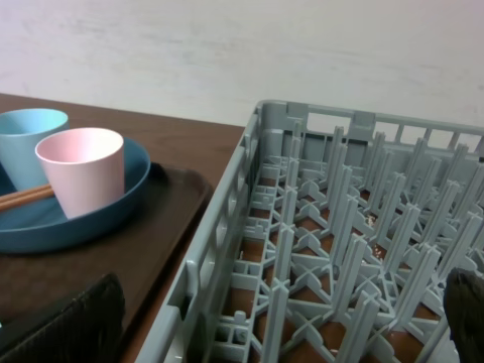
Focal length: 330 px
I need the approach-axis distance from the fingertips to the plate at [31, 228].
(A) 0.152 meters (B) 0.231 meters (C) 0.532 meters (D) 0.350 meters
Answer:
(A)
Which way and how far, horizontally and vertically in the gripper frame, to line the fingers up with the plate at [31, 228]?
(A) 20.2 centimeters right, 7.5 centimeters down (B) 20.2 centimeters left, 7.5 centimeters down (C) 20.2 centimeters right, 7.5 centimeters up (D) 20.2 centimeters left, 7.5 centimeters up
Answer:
(B)
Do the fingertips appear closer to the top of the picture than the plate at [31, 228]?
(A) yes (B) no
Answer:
(B)
